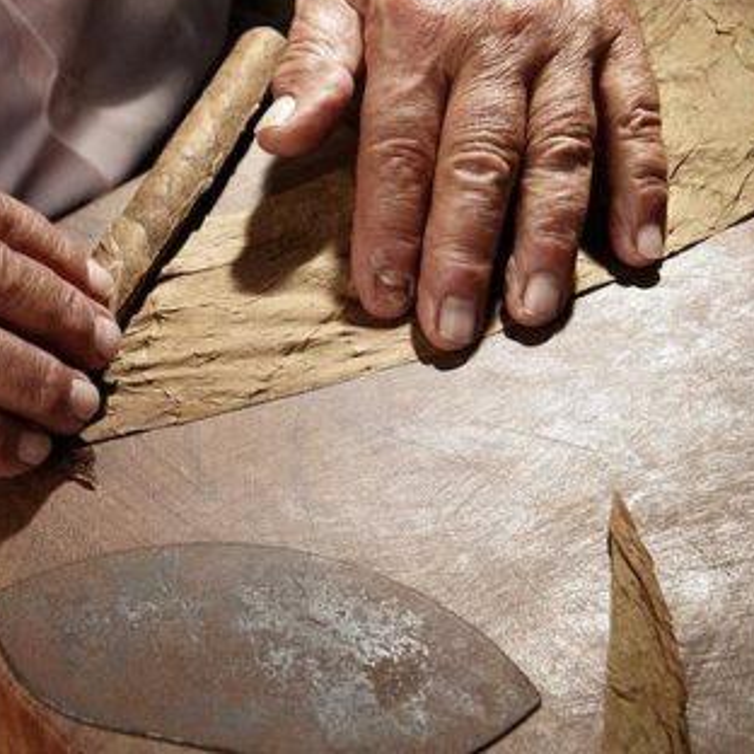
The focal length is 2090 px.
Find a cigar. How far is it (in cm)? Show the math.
Pixel: (187, 167)
Opposite edges: (109, 305), (274, 30)
Size in pixels = sqrt((274 - 109)^2 + (305 - 30)^2) = 321 px
Real size ≈ 10.5 cm
Distance from the camera = focal length * real size / size in pixels = 2090 * 10.5 / 321 = 68.4 cm
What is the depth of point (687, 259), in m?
0.64
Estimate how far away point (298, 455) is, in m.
0.60
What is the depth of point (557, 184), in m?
0.63
